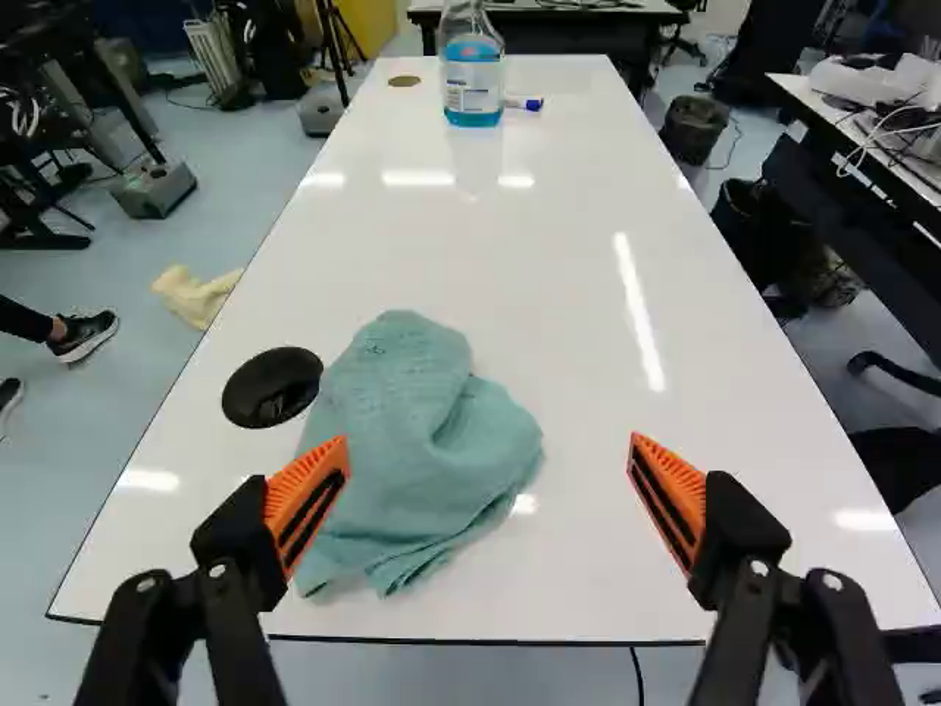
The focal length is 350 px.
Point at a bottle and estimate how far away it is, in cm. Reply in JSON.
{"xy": [468, 40], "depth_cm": 54.0}
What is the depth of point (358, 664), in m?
0.776
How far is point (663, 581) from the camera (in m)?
0.224
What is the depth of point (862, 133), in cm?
63.2
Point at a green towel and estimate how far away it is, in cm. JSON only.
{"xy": [446, 449], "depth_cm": 22.0}
